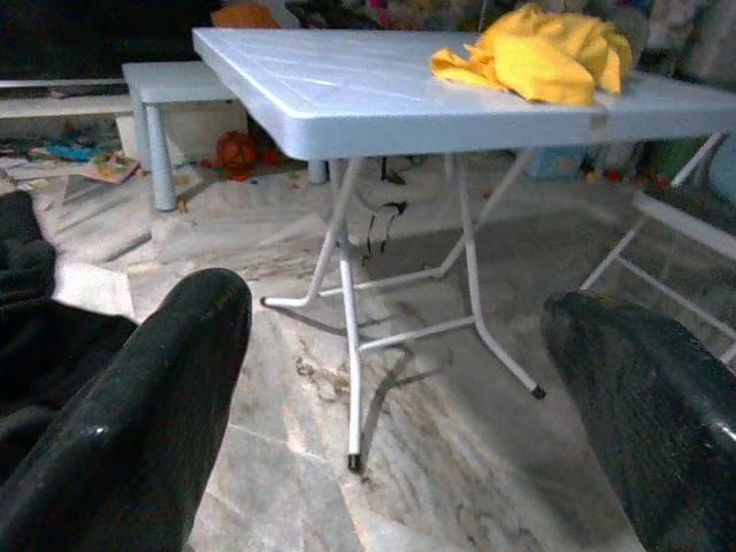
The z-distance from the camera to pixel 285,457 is 38.2 in.
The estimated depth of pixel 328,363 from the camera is 46.7 in.
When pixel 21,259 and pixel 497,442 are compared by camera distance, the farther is pixel 497,442.
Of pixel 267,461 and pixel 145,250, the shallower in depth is pixel 267,461.
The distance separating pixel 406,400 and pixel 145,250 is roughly 39.5 in.
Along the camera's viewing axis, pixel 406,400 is 43.3 in out.
